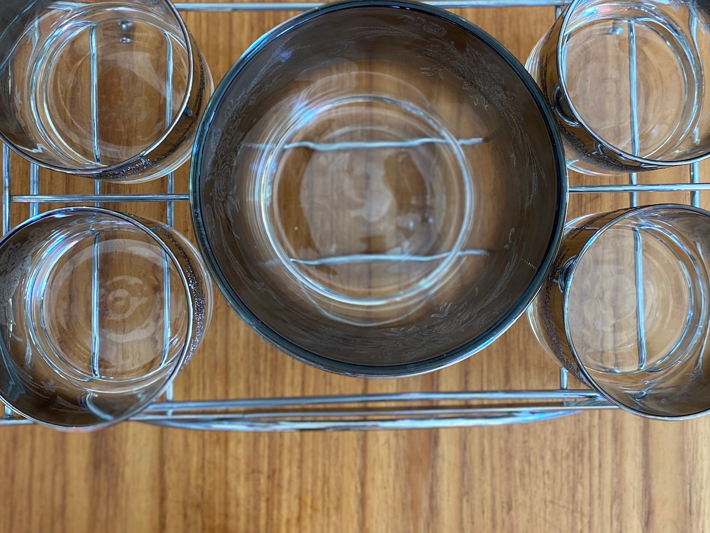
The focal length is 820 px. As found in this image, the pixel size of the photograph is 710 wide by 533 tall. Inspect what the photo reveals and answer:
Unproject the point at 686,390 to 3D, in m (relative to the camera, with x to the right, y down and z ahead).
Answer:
(0.18, 0.06, 0.44)

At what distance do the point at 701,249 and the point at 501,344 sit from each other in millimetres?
147

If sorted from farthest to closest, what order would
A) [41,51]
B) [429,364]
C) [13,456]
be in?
[13,456], [41,51], [429,364]

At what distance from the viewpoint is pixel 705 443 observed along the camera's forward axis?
0.55 meters

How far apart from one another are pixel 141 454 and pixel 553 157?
33 cm

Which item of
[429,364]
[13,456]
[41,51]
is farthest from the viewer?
[13,456]

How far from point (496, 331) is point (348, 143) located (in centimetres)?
18

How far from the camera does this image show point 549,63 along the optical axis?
42cm

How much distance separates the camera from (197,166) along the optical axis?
386mm

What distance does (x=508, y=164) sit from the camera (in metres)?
0.45

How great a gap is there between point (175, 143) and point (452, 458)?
275 millimetres

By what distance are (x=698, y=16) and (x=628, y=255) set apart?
142 mm

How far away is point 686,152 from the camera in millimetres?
410

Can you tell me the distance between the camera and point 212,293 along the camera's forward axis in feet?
1.53

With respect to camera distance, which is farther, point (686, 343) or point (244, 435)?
point (244, 435)

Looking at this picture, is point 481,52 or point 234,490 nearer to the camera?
point 481,52

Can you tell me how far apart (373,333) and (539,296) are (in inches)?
3.7

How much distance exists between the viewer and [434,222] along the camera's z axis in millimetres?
522

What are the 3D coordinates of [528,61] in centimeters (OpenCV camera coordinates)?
(11, -12, 49)

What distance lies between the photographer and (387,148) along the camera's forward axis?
52 cm

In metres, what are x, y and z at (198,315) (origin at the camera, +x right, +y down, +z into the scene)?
(-0.08, 0.02, 0.42)

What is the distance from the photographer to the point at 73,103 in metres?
0.47

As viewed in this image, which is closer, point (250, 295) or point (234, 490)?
point (250, 295)
